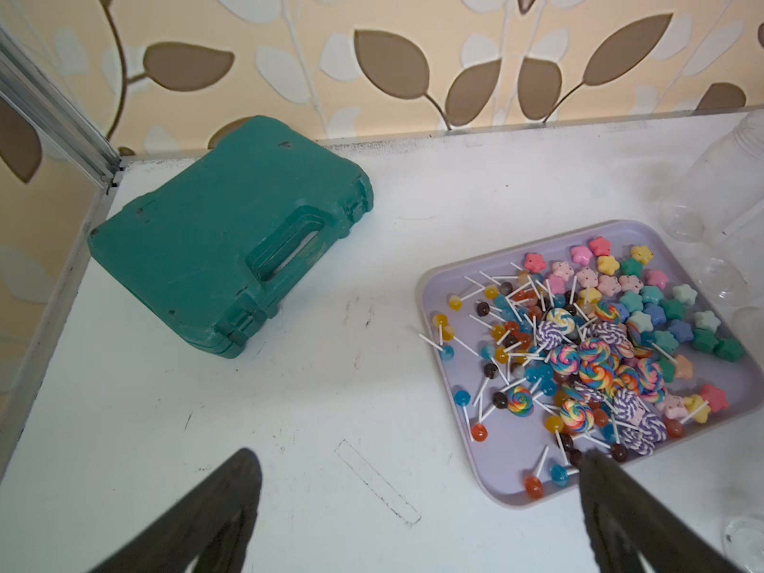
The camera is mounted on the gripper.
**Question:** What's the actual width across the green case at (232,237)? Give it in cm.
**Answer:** Approx. 23.9 cm.

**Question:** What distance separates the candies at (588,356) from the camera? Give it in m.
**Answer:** Approx. 0.305 m.

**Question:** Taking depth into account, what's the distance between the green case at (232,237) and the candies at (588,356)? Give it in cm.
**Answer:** Approx. 36.7 cm.

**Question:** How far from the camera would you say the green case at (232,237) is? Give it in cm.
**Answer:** Approx. 32.4 cm.

